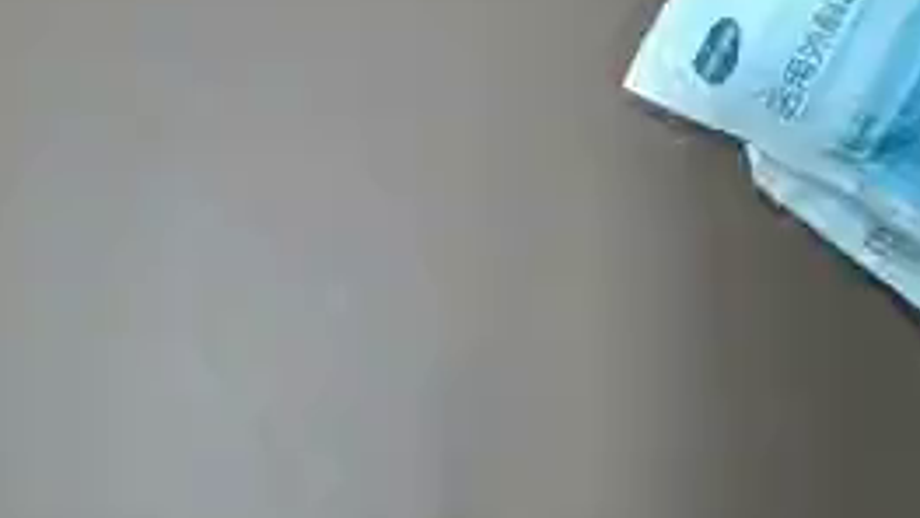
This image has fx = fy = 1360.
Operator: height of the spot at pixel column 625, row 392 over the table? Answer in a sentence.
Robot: Relative to the table, the height of the spot at pixel column 625, row 392 is 0.0 cm.
